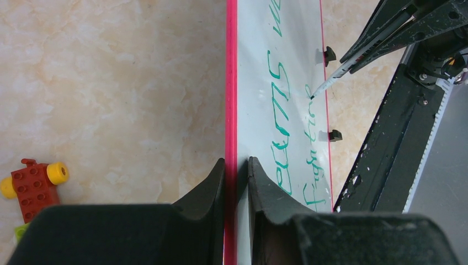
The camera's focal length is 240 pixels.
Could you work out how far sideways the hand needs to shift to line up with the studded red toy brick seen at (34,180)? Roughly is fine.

left 24 cm

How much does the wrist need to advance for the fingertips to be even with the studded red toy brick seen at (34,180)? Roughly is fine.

around 5 cm

